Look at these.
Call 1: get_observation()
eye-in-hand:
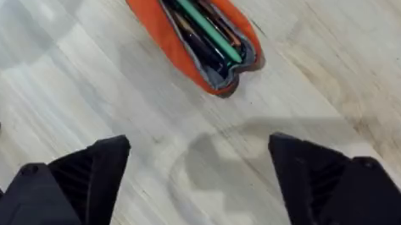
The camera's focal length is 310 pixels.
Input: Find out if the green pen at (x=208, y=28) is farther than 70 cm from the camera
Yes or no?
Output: no
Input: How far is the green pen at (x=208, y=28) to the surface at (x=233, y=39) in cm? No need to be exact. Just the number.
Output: 3
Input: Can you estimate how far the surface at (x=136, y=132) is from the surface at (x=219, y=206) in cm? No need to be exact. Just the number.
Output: 16
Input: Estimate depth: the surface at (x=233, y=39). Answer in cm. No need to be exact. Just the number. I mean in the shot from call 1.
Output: 38
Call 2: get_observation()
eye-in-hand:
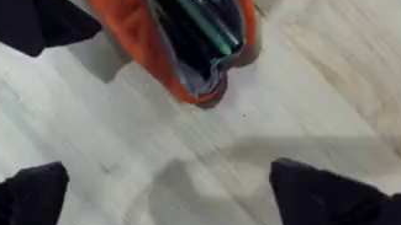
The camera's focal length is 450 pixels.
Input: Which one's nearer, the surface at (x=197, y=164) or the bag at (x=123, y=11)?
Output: bag at (x=123, y=11)
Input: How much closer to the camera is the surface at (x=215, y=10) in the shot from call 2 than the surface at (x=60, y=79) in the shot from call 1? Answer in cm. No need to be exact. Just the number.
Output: 8
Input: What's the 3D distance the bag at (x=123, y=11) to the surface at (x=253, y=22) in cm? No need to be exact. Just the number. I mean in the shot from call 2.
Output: 11
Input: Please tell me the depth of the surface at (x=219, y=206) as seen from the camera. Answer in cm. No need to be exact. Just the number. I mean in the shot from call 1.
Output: 43
